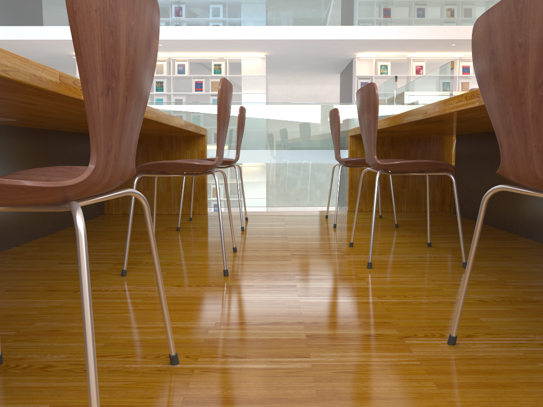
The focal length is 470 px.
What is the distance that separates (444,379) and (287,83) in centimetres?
1242

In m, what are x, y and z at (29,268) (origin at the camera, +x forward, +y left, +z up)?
(1.77, 0.91, -0.24)

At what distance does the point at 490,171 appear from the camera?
2.78 meters

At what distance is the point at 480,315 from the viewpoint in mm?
1246

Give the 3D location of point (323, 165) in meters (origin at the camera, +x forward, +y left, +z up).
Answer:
(3.50, -0.39, 0.28)

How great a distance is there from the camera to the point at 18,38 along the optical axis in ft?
25.8

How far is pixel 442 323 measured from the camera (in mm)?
1192

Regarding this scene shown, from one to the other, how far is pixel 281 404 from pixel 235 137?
277 cm

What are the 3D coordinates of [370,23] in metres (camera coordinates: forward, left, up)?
(7.94, -1.68, 3.05)

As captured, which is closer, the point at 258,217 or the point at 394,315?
the point at 394,315

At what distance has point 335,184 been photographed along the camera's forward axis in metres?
3.53

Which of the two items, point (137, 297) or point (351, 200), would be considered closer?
point (137, 297)

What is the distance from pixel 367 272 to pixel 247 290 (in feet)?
1.58

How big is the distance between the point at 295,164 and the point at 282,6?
5367mm

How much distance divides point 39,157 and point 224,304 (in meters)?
1.58

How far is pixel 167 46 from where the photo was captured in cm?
841

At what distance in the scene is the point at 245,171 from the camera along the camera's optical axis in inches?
136

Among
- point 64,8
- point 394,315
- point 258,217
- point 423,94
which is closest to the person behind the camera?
point 394,315

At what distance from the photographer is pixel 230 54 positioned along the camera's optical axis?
358 inches

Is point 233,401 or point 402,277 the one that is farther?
point 402,277

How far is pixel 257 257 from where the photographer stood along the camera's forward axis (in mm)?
1943

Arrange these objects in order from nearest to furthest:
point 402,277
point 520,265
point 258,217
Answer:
point 402,277 < point 520,265 < point 258,217

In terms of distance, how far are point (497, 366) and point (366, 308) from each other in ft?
1.35
